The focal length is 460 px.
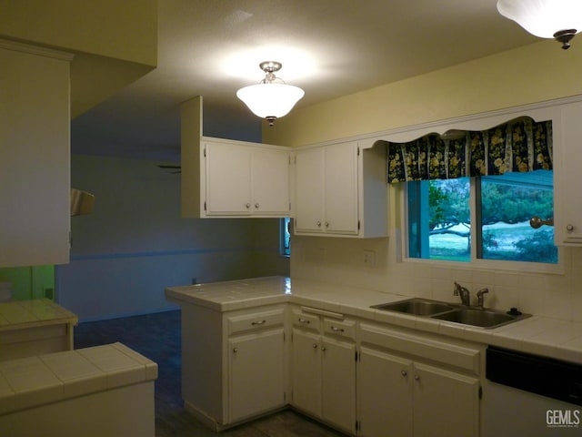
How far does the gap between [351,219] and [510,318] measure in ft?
4.07

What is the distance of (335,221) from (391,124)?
83 cm

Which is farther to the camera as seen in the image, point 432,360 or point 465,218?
point 465,218

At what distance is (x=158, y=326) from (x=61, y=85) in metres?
4.97

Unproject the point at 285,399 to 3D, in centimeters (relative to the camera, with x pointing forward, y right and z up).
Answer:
(338, -4, -133)

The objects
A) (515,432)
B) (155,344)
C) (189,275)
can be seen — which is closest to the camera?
(515,432)

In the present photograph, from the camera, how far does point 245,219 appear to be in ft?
27.3

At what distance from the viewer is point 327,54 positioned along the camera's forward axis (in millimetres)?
2641

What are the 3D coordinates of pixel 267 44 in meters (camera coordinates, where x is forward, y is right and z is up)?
(2.48, -0.13, 0.94)

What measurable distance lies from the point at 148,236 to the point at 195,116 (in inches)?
162

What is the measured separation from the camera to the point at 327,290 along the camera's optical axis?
3.51 m

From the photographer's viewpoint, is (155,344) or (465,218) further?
(155,344)

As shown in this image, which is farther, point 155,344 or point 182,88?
point 155,344

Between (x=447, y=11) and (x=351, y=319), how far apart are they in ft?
6.01

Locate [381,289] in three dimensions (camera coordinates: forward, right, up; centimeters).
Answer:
(348, 69, -53)

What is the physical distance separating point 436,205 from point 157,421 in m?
2.55

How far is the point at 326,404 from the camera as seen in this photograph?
312 cm

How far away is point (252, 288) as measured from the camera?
3658 millimetres

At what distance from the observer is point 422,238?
11.2 feet

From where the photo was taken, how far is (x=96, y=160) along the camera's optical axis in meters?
6.72

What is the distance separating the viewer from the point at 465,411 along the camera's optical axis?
235cm

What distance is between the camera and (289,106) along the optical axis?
276cm

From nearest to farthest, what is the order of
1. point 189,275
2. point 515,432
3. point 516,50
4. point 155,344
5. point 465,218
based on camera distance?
point 515,432 → point 516,50 → point 465,218 → point 155,344 → point 189,275
